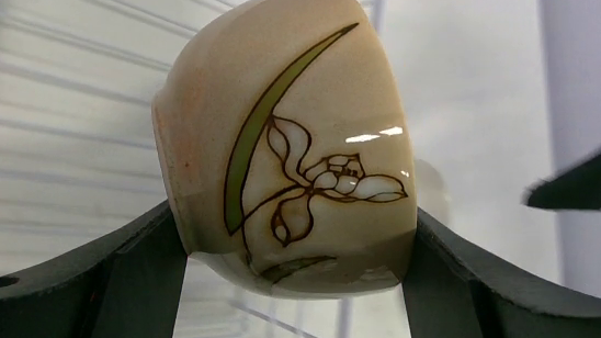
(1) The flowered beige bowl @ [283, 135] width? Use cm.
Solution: 6.7
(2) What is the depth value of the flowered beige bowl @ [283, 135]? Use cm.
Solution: 11.0
